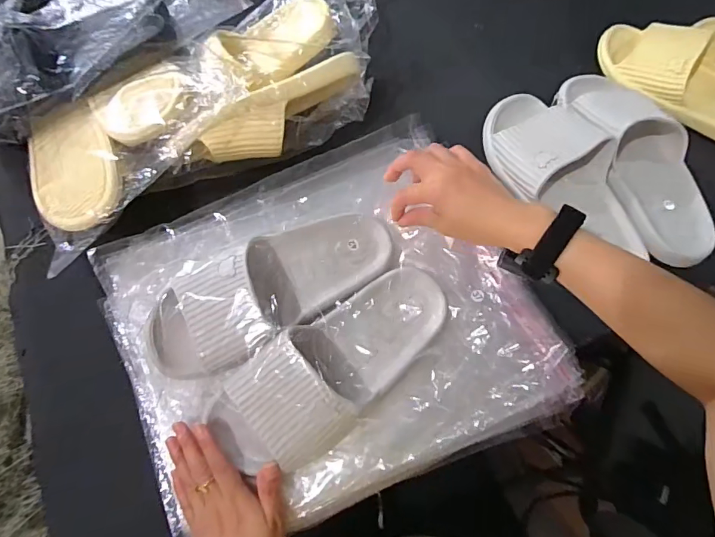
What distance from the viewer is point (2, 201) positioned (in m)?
0.53

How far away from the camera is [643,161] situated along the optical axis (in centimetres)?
53.9

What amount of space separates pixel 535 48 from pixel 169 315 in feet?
2.03

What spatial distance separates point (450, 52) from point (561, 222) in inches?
15.57

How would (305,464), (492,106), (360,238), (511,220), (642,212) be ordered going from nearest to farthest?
(511,220), (305,464), (360,238), (642,212), (492,106)

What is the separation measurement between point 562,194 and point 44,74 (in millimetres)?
613

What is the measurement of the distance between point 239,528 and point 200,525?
0.04 m

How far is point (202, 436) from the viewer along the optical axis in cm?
38.9

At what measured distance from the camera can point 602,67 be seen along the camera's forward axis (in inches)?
24.59

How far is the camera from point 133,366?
0.44 metres

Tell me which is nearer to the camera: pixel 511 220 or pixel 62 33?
pixel 511 220

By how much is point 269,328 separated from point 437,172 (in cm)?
21.4

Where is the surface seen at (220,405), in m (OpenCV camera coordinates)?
(-0.135, 0.135, 0.422)

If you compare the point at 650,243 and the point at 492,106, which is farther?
the point at 492,106

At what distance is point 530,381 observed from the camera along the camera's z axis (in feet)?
1.33

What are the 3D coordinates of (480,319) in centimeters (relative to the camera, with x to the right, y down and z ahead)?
(12.7, 5.4, 45.2)

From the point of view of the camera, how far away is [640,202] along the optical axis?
519mm

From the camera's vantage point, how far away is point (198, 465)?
39.1cm

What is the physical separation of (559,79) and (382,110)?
0.846ft

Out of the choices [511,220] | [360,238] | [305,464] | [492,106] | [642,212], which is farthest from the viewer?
[492,106]

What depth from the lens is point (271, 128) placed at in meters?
0.48

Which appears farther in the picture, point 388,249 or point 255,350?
point 388,249

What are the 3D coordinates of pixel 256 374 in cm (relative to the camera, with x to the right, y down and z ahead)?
(-9.0, 9.5, 38.5)
